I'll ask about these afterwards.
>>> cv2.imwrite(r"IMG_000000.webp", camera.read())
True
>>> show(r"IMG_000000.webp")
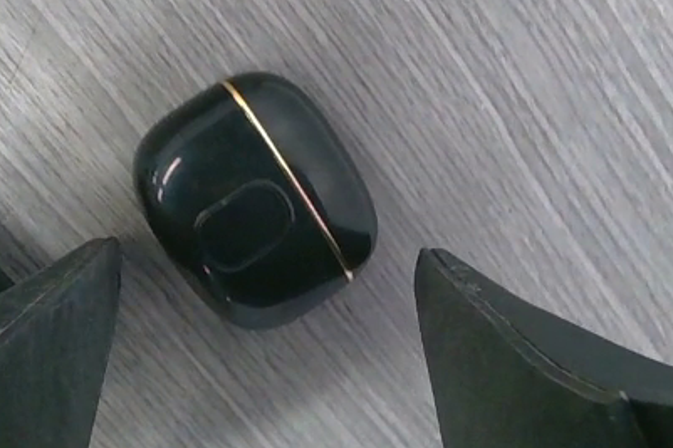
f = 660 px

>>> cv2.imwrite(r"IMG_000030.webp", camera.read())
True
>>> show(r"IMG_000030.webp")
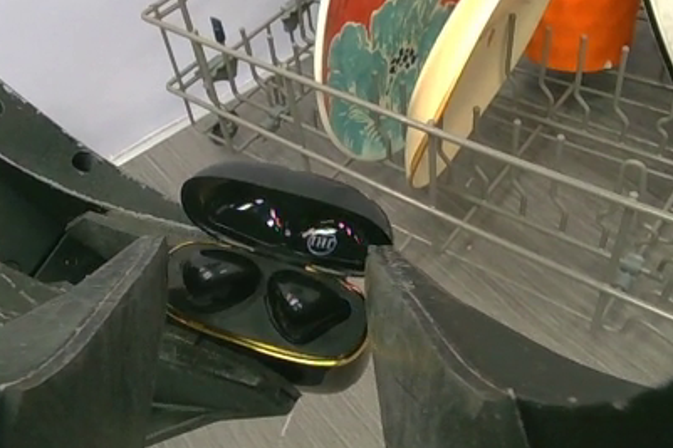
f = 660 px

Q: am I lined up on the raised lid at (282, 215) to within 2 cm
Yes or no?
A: yes
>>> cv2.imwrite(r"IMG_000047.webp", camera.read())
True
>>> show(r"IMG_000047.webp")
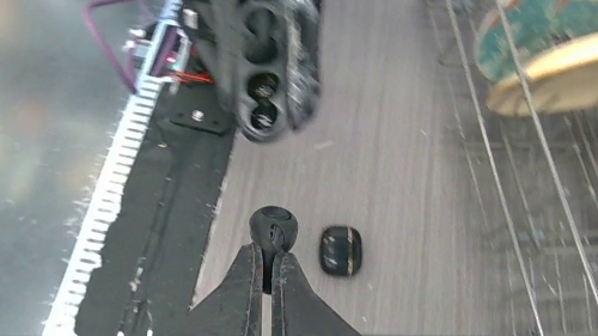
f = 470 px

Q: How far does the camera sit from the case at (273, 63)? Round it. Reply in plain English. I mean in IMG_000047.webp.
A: Around 22 cm.
